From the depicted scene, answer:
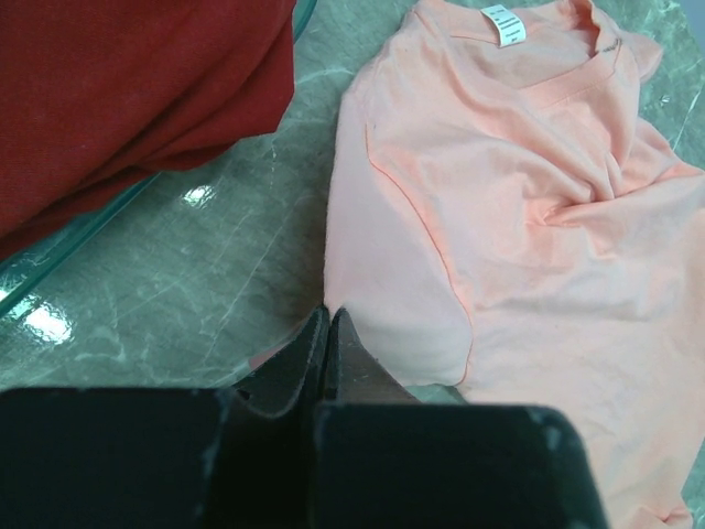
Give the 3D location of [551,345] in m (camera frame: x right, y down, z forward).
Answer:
(0.174, 0.068, 0.372)

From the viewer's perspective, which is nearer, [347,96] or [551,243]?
[347,96]

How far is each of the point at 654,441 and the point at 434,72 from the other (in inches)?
16.88

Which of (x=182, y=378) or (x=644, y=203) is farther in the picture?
(x=644, y=203)

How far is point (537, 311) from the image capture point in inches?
14.02

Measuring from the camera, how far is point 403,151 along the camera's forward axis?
294 mm

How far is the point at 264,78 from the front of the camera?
156 millimetres

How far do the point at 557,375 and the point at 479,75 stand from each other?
261 millimetres

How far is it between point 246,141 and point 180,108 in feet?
0.47

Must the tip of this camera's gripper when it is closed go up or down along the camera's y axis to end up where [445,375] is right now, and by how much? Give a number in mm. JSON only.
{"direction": "down", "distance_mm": 53}

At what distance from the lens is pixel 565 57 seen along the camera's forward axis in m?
0.34

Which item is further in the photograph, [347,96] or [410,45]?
[410,45]

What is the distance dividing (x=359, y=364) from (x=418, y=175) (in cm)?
22.4

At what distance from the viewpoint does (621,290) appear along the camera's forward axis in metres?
0.40

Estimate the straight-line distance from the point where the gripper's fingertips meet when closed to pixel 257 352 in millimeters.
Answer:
141

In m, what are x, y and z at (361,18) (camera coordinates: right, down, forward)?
(0.007, -0.170, 0.291)

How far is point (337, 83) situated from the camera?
0.29 metres

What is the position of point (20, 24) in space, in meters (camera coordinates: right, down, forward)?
(-0.079, -0.058, 0.103)

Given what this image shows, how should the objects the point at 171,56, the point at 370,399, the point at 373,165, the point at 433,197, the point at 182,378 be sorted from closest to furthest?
1. the point at 370,399
2. the point at 171,56
3. the point at 182,378
4. the point at 373,165
5. the point at 433,197

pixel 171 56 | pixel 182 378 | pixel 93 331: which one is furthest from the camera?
pixel 182 378

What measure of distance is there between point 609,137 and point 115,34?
37.7cm

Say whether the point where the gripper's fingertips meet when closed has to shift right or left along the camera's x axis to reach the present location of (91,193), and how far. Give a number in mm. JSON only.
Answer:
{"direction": "left", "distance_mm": 74}

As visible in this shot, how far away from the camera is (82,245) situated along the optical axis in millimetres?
228

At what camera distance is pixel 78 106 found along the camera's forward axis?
110 mm

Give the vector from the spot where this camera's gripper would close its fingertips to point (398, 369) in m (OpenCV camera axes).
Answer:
(0.034, 0.042, 0.104)

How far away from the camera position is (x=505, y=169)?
32.9 cm

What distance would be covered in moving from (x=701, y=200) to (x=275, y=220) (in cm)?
42.0
